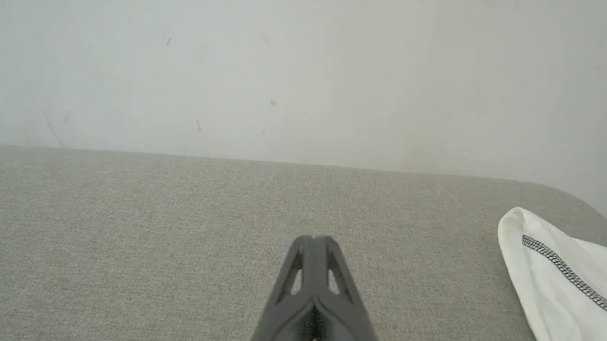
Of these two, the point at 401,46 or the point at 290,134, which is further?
the point at 290,134

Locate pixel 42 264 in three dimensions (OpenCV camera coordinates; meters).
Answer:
(-0.196, 0.070, 0.276)

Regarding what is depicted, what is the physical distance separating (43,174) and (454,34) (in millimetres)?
539

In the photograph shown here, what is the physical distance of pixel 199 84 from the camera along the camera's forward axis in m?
0.587

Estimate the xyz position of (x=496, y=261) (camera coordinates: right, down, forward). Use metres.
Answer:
(0.167, 0.079, 0.309)

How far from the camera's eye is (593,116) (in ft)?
1.800

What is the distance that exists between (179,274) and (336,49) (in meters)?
0.394

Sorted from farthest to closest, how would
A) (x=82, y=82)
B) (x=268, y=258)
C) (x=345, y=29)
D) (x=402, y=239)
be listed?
(x=82, y=82) > (x=345, y=29) > (x=402, y=239) > (x=268, y=258)

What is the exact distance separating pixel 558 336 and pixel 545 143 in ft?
1.467

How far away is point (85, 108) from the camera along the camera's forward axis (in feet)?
2.052

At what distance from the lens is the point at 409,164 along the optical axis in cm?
61.4

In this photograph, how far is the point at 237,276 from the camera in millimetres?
272

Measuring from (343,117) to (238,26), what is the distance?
0.660 ft

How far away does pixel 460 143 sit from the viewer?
0.591 meters

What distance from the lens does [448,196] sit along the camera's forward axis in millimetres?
420

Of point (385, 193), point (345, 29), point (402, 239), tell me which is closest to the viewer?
point (402, 239)

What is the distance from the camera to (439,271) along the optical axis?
291 mm

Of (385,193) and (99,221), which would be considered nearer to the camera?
(99,221)

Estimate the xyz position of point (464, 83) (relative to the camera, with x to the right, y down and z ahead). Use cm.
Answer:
(23.6, -12.8, 54.6)

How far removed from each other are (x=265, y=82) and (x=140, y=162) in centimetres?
22.7

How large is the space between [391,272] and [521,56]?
0.413 meters

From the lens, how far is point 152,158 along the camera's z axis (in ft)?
1.490

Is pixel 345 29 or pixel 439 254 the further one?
pixel 345 29
